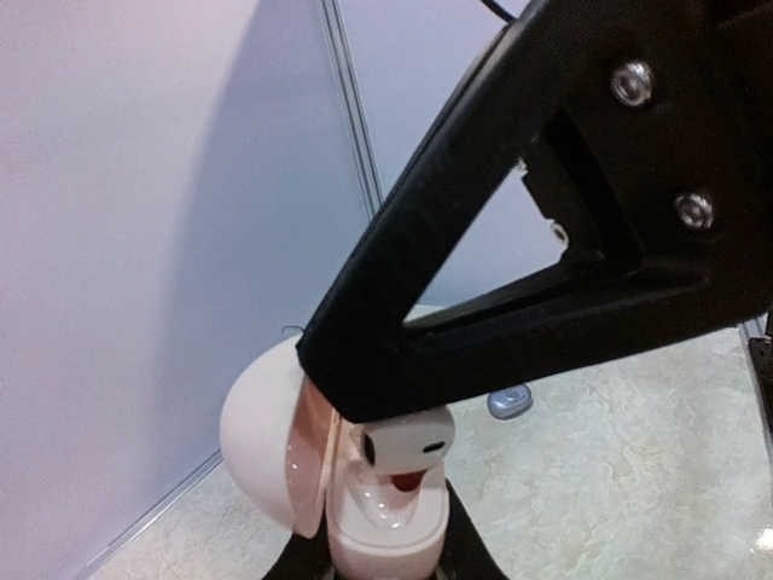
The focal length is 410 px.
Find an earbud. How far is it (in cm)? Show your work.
Pixel: (406, 444)
Opposite edges: (362, 454), (453, 434)
Apparent span = sqrt((453 - 362)^2 + (454 - 434)^2) = 93 px
Real span ≈ 1.5 cm
Distance from the camera = focal length * real span / apparent span = 410 * 1.5 / 93 = 6.6 cm
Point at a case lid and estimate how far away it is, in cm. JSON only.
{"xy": [280, 423], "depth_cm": 6.1}
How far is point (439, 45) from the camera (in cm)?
66.9
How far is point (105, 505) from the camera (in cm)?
42.0
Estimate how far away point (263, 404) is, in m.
0.064
